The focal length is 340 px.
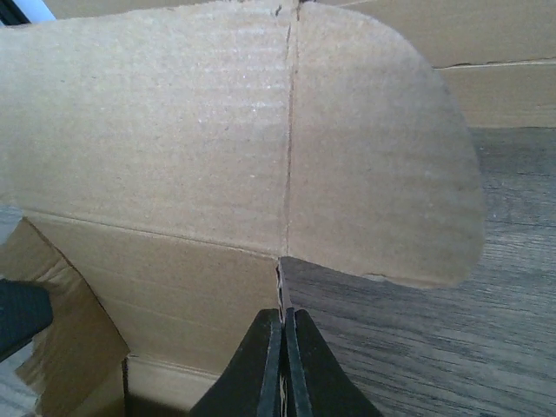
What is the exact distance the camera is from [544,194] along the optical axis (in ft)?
0.708

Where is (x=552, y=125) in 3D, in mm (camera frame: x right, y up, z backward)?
(200, 60, -243)

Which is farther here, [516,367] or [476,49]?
[476,49]

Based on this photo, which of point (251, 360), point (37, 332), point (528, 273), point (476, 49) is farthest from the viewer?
point (476, 49)

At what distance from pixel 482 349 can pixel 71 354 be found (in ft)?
0.643

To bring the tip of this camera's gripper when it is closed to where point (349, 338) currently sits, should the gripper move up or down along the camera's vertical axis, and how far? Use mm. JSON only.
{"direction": "down", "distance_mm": 41}

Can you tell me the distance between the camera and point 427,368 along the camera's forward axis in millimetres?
177

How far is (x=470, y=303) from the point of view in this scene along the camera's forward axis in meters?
0.189

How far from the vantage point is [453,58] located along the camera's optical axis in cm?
23.0

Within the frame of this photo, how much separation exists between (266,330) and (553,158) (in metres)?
0.251

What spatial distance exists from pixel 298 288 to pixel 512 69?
0.670 feet

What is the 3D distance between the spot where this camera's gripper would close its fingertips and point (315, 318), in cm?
12.1

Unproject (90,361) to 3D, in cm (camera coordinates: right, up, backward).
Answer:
(-8.2, -6.8, -14.8)

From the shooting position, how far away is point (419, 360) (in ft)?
0.591

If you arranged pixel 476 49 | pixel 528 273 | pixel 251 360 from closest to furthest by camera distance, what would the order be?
pixel 251 360, pixel 528 273, pixel 476 49

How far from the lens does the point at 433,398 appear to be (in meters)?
0.168

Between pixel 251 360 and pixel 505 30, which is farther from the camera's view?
pixel 505 30

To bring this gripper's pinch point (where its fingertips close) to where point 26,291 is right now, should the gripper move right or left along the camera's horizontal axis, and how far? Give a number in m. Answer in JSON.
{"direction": "left", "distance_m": 0.095}

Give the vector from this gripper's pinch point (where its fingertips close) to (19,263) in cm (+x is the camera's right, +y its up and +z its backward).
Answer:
(-9.3, 1.5, -2.4)

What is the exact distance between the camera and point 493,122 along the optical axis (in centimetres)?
25.6

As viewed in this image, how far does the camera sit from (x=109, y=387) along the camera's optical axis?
164 mm

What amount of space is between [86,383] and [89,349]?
0.057 ft

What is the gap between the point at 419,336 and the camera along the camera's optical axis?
18.7cm

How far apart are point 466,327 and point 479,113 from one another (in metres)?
0.162

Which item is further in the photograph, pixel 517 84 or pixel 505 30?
pixel 517 84

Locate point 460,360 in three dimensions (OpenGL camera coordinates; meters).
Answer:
(0.096, -0.079, -0.175)

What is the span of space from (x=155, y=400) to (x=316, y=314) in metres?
0.102
